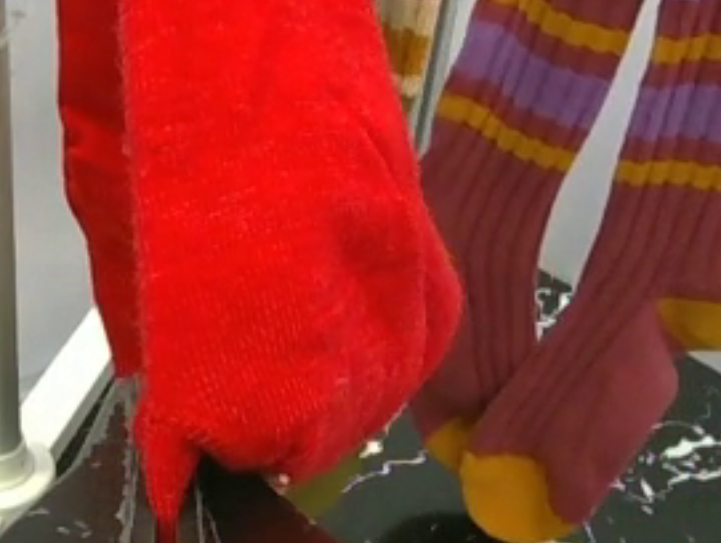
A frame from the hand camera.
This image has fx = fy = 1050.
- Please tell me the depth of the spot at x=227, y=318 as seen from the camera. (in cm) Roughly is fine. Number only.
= 10
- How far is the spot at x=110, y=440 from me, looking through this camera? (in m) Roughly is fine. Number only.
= 0.11
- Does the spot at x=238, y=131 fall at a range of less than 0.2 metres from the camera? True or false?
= true
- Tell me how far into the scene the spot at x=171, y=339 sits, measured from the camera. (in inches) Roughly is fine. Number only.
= 4
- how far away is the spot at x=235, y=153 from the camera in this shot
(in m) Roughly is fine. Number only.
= 0.11
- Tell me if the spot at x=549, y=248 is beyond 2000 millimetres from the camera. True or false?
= false
